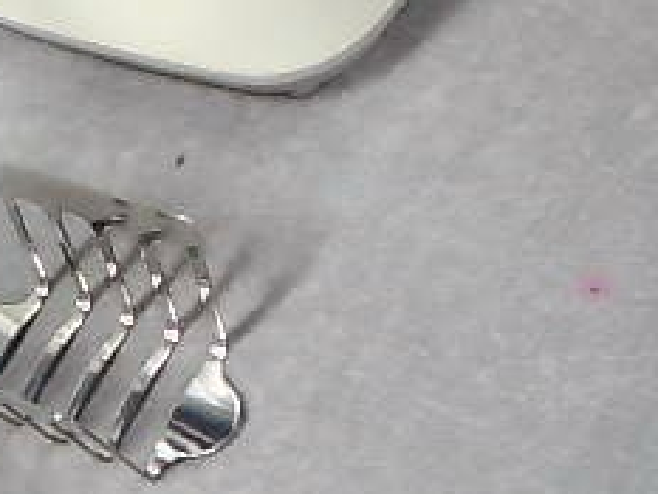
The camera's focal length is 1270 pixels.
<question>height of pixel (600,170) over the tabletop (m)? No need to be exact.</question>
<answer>approx. 0.00 meters</answer>
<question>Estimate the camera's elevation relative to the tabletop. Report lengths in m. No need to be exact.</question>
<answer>approx. 0.36 meters</answer>
